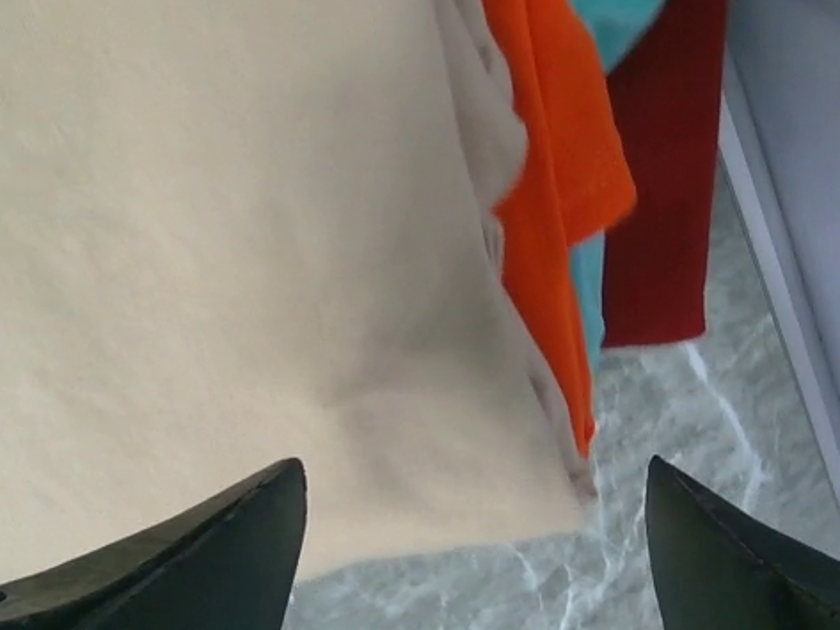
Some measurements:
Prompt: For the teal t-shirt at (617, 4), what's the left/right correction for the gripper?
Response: 3.6 cm right

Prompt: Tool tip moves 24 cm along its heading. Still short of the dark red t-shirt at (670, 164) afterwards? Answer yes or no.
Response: no

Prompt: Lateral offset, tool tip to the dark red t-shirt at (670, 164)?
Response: 5.7 cm right

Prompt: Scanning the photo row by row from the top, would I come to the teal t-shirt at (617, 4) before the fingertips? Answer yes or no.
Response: yes

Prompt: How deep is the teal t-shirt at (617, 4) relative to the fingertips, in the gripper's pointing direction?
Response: 11.2 cm

